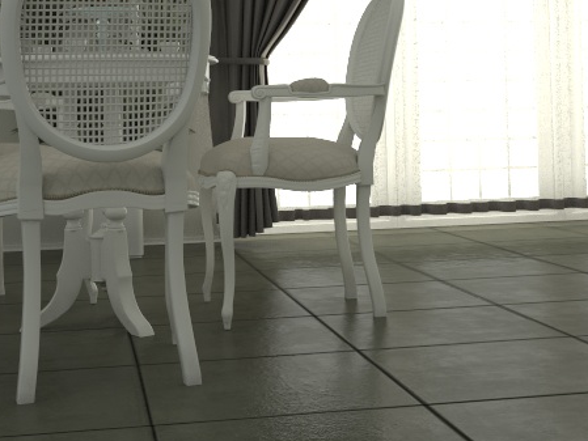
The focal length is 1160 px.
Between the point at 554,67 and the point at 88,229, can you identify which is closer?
the point at 88,229

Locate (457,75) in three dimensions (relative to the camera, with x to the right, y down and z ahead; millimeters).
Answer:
(887, -785, 6212)

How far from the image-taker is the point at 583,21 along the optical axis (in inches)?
248

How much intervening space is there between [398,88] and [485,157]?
0.62m

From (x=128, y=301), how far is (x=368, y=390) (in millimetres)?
1074

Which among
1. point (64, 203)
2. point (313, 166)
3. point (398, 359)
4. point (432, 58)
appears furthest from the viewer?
point (432, 58)

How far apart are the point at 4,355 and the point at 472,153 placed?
3570 mm

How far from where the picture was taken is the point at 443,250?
542 centimetres

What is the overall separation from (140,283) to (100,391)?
1.85m

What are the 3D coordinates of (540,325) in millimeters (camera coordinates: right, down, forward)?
(725, 306, 3452)

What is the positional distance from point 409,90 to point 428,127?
0.75ft

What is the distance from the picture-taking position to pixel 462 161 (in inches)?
245

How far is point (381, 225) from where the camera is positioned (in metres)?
6.53

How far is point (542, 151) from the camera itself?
6407 millimetres

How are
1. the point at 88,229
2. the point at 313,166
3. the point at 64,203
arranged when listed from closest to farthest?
the point at 64,203
the point at 313,166
the point at 88,229

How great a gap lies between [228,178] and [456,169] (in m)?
3.33

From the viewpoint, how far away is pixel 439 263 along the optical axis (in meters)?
4.95

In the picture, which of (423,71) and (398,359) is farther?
(423,71)

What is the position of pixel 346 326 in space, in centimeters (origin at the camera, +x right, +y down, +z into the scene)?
(16, 32, 352)

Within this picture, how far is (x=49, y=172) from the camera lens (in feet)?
8.88

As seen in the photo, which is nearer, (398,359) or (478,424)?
(478,424)

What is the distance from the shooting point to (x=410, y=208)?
245 inches

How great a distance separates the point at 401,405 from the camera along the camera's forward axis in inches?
101
